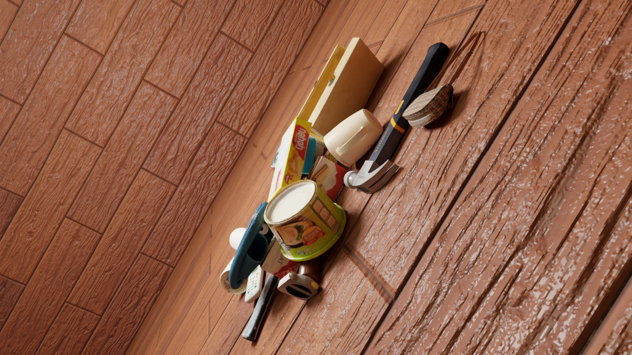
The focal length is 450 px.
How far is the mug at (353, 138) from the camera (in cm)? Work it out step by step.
Opposite edges: (333, 156), (375, 118)
Actual size across the view ≈ 11.7 cm
Size in pixels = sqrt((375 - 333)^2 + (156 - 118)^2) = 57 px
Distance from the camera = focal length * actual size / size in pixels = 450 * 11.7 / 57 = 92.4 cm
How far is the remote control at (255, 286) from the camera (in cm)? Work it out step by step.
Opposite edges: (257, 265), (251, 302)
Actual size across the view ≈ 9.5 cm
Size in pixels = sqrt((257 - 251)^2 + (302 - 265)^2) = 37 px
Distance from the camera = focal length * actual size / size in pixels = 450 * 9.5 / 37 = 115.5 cm
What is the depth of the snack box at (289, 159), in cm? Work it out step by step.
Opposite edges: (300, 118), (267, 201)
Actual size across the view ≈ 19.8 cm
Size in pixels = sqrt((300 - 267)^2 + (201 - 118)^2) = 89 px
Distance from the camera = focal length * actual size / size in pixels = 450 * 19.8 / 89 = 100.1 cm
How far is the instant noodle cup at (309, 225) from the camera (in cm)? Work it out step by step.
Opposite edges: (275, 194), (329, 248)
Actual size across the view ≈ 14.7 cm
Size in pixels = sqrt((329 - 275)^2 + (248 - 194)^2) = 76 px
Distance from the camera = focal length * actual size / size in pixels = 450 * 14.7 / 76 = 87.0 cm
